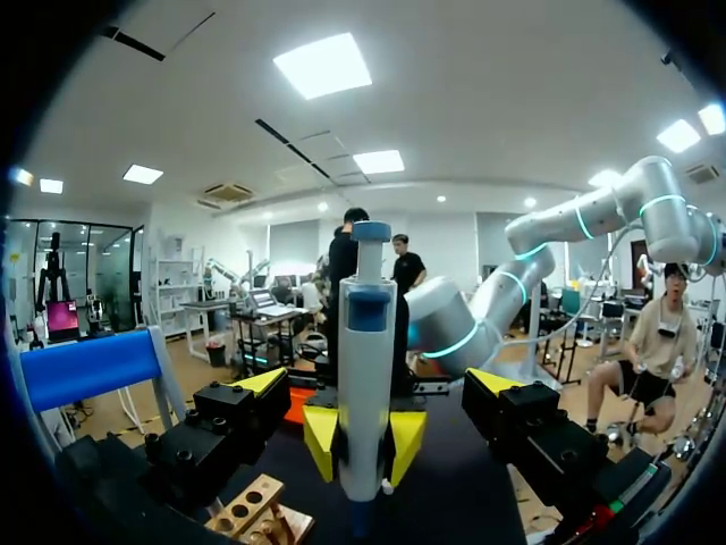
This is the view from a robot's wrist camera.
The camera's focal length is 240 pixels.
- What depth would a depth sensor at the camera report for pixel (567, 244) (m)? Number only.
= 4.38
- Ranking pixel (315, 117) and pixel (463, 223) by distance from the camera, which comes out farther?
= pixel (463, 223)
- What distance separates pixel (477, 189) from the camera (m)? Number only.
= 3.54
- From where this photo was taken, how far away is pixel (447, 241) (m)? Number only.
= 5.07
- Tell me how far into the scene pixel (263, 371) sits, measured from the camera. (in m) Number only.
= 2.24
